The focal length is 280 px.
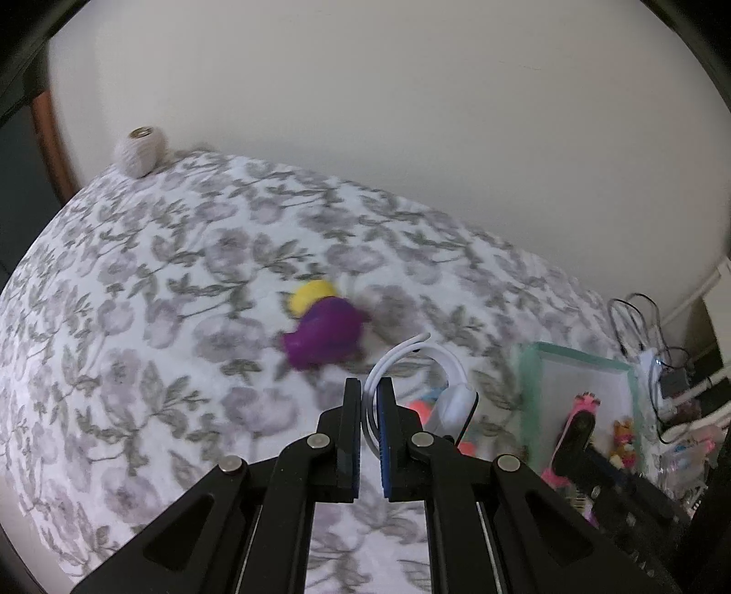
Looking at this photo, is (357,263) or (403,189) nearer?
(357,263)

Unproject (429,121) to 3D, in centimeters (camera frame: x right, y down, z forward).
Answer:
(9.1, -27.0, 31.9)

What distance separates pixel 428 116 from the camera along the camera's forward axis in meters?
0.31

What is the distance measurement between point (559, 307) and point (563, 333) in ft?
0.16

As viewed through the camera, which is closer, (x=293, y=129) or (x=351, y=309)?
(x=351, y=309)

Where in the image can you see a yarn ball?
(141, 150)

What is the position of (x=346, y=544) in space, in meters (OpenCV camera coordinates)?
(-0.014, 0.184, 0.168)

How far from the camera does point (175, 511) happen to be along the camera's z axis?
44 millimetres

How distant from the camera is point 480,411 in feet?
0.81

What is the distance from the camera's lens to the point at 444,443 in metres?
0.08

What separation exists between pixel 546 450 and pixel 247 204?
0.48 m

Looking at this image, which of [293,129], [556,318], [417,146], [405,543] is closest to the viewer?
[405,543]

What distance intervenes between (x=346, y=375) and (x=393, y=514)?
131 mm

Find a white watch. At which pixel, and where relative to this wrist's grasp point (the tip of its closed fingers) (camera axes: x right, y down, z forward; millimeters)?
(450,394), offset (35, -2, -23)

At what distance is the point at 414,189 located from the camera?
0.41 meters

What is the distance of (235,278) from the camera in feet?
0.91

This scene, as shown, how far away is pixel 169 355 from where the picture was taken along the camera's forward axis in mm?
222

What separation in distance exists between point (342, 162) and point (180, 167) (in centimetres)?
30.0

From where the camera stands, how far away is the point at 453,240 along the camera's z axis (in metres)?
0.36
